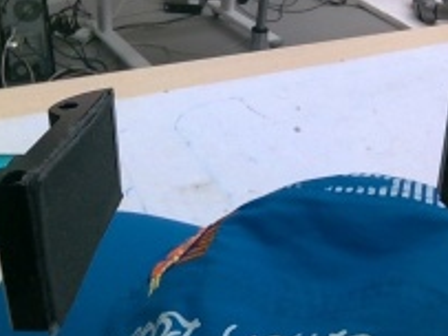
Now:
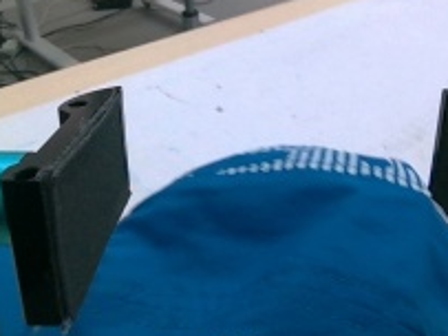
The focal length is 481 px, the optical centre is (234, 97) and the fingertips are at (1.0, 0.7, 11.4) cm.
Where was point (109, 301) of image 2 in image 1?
[223, 282]
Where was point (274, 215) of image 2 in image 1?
[375, 236]
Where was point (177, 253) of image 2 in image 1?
[285, 253]
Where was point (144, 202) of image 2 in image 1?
[251, 202]
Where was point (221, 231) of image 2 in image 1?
[328, 240]
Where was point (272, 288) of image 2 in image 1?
[380, 296]
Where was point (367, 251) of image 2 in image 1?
out of view
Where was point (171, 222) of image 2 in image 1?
[280, 224]
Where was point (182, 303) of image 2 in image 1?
[288, 296]
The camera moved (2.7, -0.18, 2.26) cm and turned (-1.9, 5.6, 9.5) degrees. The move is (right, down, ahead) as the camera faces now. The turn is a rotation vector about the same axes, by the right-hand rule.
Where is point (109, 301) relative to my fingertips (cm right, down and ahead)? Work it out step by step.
In image 1: (223, 282)
Lens distortion: small
Without the rotation = (223, 282) rotated by (1.9, -5.6, -9.5) degrees = (206, 268)
Shift in x = 206 − 109 = 97 px
Pixels from centre = 206 − 234 = -28 px
Depth = (focal length × move right − pixels from centre × move ahead) / shift = (481 × 2.7 − (-28) × 2.26) / 97 = (1298.7 − (-63.28)) / 97 = 1361.98 / 97 = 14.0 cm
Right of the camera = (x − centre x) × depth / focal length = (109 − 234) × 14.0 / 481 = -3.6 cm
Down from the camera = (y − centre y) × depth / focal length = (301 − 97) × 14.0 / 481 = 5.9 cm
Offset = (right, down, depth) − fingertips = (-3.6, 5.9, 14.0) − (1.0, 0.7, 11.4) = (-4.6, 5.2, 2.6) cm
Would the fingertips close on that exact spot? no
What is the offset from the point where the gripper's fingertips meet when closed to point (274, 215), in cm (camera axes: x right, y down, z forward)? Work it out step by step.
In image 1: (375, 236)
Lens distortion: small
Without the rotation = (375, 236) rotated by (1.9, -5.6, -9.5) degrees = (343, 195)
Shift in x = 343 − 274 = 69 px
Pixels from centre = 343 − 234 = 109 px
Depth = (focal length × move right − pixels from centre × move ahead) / shift = (481 × 2.7 − 109 × 2.26) / 69 = (1298.7 − 246.34) / 69 = 1052.36 / 69 = 15.3 cm
Right of the camera = (x − centre x) × depth / focal length = (274 − 234) × 15.3 / 481 = 1.3 cm
Down from the camera = (y − centre y) × depth / focal length = (215 − 97) × 15.3 / 481 = 3.8 cm
Offset = (right, down, depth) − fingertips = (1.3, 3.8, 15.3) − (1.0, 0.7, 11.4) = (0.3, 3.1, 3.9) cm
Would the fingertips close on that exact spot? no
